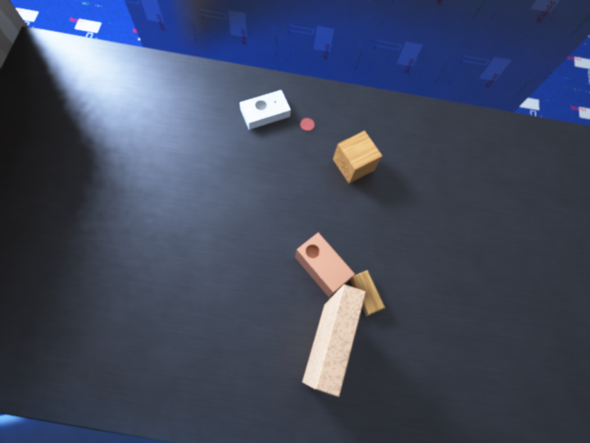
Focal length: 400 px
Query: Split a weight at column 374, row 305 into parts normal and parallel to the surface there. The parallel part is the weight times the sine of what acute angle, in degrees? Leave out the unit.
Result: 0
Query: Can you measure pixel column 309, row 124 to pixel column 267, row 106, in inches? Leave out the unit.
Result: 2.9
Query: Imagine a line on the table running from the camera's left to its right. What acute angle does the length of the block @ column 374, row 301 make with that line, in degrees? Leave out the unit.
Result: 68
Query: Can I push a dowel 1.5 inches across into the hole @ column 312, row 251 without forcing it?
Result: nope
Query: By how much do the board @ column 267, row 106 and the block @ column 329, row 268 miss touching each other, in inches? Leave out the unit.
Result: 8.4
